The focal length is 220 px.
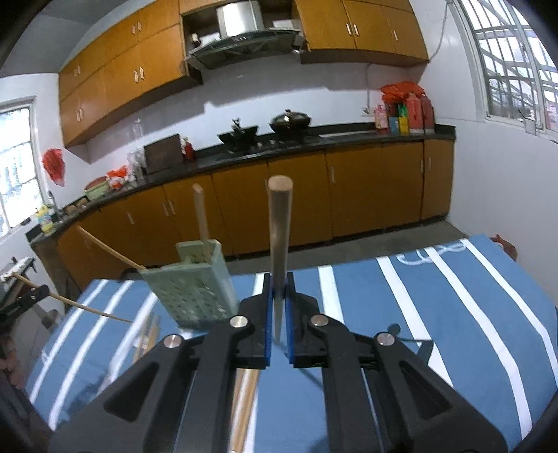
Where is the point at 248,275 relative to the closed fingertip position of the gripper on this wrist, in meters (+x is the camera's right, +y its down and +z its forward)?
(-0.066, 0.068, 0.325)

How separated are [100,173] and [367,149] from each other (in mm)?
2689

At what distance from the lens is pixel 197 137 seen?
1716 mm

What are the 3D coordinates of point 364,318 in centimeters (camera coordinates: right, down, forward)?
(14.0, 14.7, 30.3)

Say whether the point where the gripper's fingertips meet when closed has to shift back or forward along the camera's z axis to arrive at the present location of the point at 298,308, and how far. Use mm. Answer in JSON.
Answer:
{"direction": "back", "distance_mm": 41}

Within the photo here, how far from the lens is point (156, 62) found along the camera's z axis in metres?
1.075

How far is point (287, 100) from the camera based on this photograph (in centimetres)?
161.0

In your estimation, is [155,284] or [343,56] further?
[343,56]

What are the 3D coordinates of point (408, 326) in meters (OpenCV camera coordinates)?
(0.203, 0.155, 0.263)

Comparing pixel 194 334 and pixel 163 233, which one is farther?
pixel 163 233

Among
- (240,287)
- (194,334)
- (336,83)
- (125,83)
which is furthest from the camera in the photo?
(336,83)

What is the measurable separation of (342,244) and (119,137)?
2410mm

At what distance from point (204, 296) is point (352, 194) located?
133.1cm

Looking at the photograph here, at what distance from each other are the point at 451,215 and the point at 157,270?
2.121 meters

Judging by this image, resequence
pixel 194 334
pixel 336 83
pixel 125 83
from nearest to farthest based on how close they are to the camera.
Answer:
pixel 194 334 < pixel 125 83 < pixel 336 83

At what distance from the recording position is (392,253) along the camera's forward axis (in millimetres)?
1352

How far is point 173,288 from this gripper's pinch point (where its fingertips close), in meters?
0.229

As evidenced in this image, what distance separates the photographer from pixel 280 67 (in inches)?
58.05

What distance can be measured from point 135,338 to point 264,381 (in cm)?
27.3

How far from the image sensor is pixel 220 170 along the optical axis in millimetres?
1319

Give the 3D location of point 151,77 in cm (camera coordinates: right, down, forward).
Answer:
(-98.0, -116.2, 113.0)

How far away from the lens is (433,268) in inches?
14.02

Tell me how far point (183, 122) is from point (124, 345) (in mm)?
1885

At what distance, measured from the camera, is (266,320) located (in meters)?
0.083

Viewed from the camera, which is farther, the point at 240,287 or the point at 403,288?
the point at 240,287

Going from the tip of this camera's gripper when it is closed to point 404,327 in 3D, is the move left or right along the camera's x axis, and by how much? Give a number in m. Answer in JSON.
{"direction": "right", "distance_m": 0.195}

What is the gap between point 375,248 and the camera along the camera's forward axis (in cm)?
144.7
